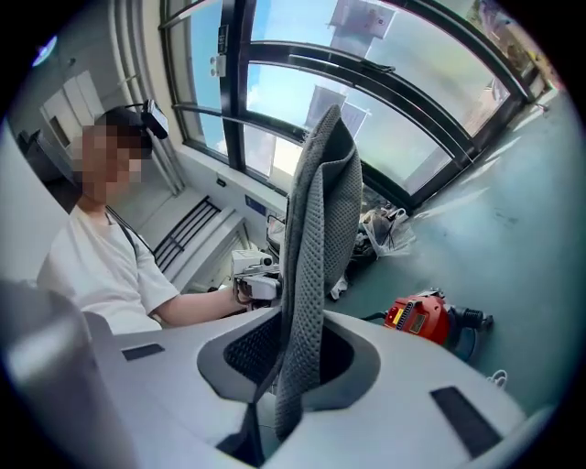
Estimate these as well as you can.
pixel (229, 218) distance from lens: 271.6 cm
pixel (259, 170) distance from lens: 203.8 cm
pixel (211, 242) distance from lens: 243.5 cm
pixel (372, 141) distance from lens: 99.6 cm
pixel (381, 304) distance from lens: 100.2 cm
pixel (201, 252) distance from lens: 230.9 cm
